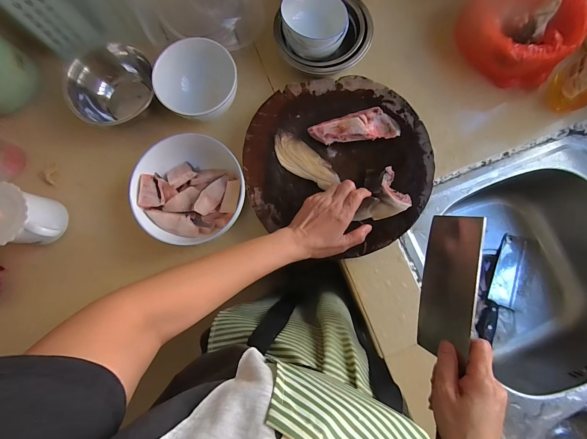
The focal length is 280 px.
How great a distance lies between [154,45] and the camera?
20.35 inches

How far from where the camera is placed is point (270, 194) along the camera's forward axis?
458 millimetres

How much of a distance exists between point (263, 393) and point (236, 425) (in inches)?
0.96

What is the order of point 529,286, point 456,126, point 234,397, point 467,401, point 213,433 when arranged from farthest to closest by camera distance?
point 529,286, point 456,126, point 467,401, point 234,397, point 213,433

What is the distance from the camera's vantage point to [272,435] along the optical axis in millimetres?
167

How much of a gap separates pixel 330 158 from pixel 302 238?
0.157 m

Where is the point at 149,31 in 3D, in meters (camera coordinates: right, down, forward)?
(-0.256, -0.335, 0.504)

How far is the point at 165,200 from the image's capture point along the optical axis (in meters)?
0.450

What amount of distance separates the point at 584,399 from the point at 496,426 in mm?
325

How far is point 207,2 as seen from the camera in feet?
1.582

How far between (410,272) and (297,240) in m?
0.221

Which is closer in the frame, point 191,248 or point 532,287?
point 191,248

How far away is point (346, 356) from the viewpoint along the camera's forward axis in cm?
33.3

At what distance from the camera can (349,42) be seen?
0.503 m

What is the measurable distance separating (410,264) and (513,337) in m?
0.334

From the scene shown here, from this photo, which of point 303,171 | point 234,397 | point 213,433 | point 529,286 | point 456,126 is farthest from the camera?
point 529,286

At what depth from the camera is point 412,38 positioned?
53.8 cm

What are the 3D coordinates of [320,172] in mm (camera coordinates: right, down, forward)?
(43, -74, 445)

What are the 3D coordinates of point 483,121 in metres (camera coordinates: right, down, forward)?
(0.364, -0.188, 0.544)

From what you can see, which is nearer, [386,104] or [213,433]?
[213,433]

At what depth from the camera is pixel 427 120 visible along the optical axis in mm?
532

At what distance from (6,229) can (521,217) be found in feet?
3.181

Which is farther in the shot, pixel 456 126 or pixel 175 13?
pixel 456 126
